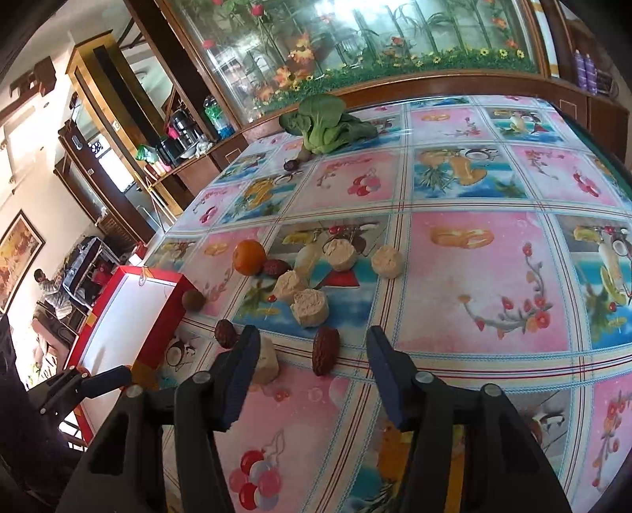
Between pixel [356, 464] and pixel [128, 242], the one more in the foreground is pixel [356, 464].
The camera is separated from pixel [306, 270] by 204 millimetres.
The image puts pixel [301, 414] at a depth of 126 millimetres.
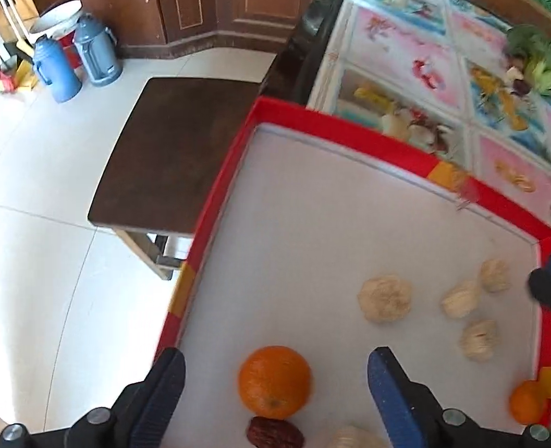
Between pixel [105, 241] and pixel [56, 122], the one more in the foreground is pixel [105, 241].
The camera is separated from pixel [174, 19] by 1093 millimetres.
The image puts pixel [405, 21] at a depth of 314 millimetres.
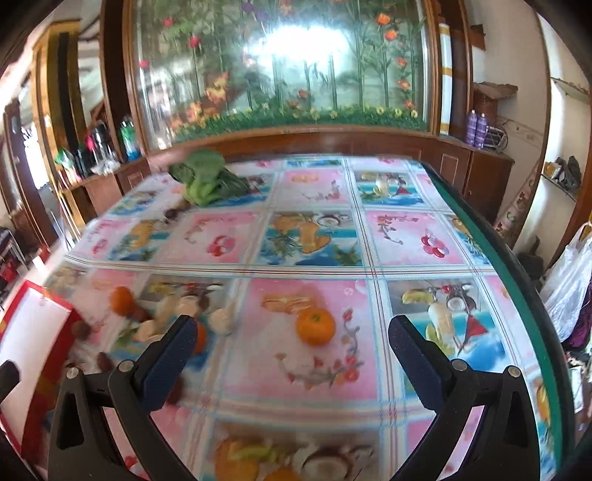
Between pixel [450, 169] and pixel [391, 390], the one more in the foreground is pixel [391, 390].
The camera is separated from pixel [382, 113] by 992 millimetres.
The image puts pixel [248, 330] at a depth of 187 millimetres.
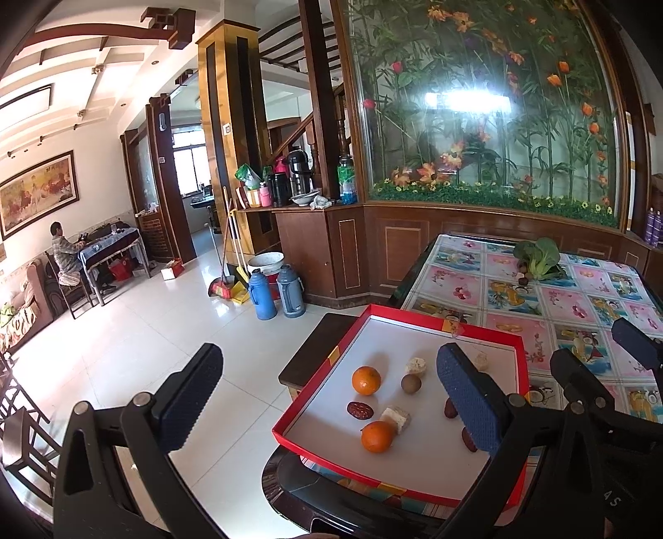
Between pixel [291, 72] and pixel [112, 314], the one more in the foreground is pixel [112, 314].
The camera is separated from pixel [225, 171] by 1814 millimetres.
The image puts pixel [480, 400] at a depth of 65 millimetres.
